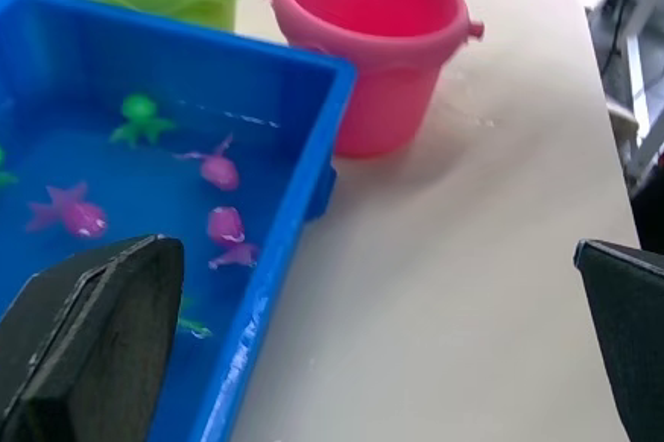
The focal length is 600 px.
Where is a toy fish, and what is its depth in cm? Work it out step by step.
Pixel: (225, 228)
Edges: (225, 207), (225, 246)
Apparent size = 246 - 207 = 39 px
Physical size: about 2.1 cm
Distance = focal length * physical size / apparent size = 600 * 2.1 / 39 = 32.3 cm
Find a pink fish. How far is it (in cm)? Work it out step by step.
Pixel: (84, 221)
Edges: (29, 204), (104, 212)
Apparent size = sqrt((104 - 29)^2 + (212 - 204)^2) = 75 px
Physical size: about 3.9 cm
Distance = focal length * physical size / apparent size = 600 * 3.9 / 75 = 31.2 cm
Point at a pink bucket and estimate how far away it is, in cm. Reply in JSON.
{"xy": [377, 11], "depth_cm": 41.1}
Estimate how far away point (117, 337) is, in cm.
7.0
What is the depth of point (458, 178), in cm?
39.6
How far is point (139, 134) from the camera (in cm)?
34.5
